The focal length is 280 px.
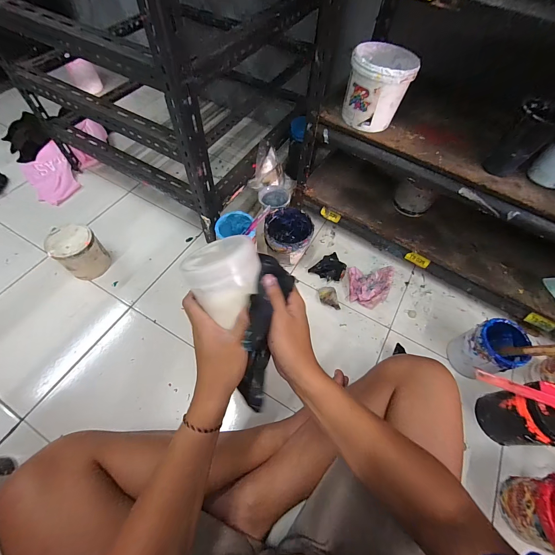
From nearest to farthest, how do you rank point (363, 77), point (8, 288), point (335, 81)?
1. point (363, 77)
2. point (8, 288)
3. point (335, 81)

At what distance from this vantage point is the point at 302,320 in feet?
1.091

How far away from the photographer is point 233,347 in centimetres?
30.5

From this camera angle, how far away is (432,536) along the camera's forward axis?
11.53 inches

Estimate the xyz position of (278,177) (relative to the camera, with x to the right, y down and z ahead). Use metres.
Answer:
(0.004, -0.314, 0.883)

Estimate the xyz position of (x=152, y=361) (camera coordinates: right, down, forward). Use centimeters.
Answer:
(-29.4, 19.8, 66.3)

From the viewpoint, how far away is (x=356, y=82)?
0.558 metres

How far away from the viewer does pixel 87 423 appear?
59.8 cm

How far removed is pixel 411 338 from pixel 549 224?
0.365 metres

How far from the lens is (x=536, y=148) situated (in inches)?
20.33

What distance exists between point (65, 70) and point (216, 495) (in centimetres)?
154.6

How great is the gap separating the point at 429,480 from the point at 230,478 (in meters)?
0.333

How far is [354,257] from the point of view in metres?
0.849

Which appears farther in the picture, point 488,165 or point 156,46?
point 488,165

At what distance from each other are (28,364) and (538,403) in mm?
1061

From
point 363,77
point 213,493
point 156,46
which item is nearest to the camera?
point 156,46

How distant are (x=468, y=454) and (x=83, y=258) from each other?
994 millimetres

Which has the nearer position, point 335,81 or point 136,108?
point 335,81

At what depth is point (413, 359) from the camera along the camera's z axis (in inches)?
19.54

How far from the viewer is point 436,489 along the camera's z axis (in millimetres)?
303

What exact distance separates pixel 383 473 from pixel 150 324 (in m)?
0.594

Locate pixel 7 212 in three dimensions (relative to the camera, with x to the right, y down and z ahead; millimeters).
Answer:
(-848, -203, 887)

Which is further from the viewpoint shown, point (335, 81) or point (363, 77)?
point (335, 81)
